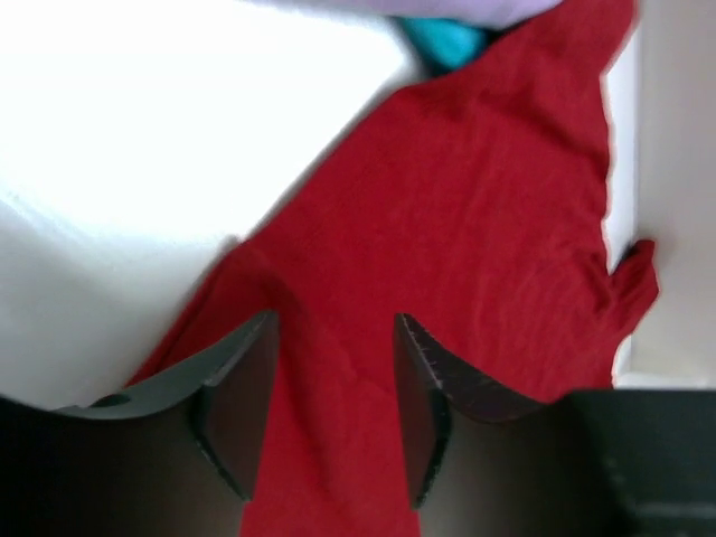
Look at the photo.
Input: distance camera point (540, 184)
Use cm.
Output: 31.1 centimetres.
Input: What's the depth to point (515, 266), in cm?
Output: 32.4 centimetres.
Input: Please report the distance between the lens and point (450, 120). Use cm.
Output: 22.2 centimetres.
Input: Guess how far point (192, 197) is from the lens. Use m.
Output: 0.143 metres.
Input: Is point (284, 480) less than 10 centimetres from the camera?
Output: No.
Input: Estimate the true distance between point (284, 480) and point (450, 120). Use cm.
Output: 19.6 centimetres.
